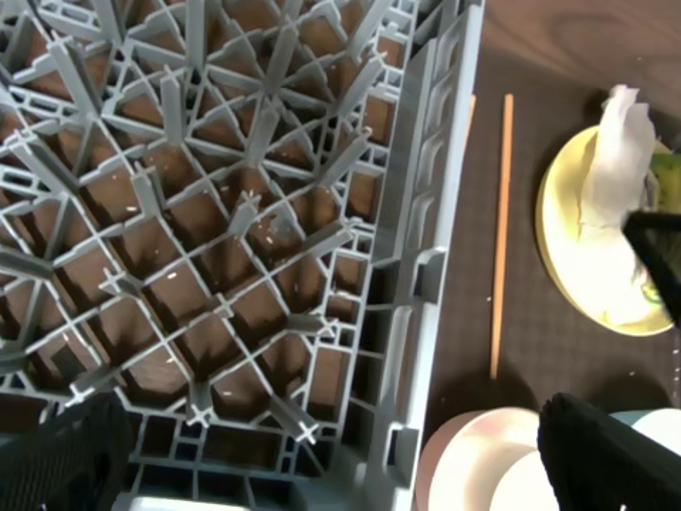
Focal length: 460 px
Find the depth of the spot at x=644, y=186. Measure in millimetres. Number only. Answer: 404
Compute the depth of the spot at x=420, y=371 in camera coordinates. Measure in millimetres. Number only. Answer: 244
camera to the spot at x=165, y=361 distance pls
Measure in millimetres. Number only. Answer: 285
Depth-wise, the spot at x=659, y=398 or the spot at x=152, y=243: which comes first? Answer: spot at x=152, y=243
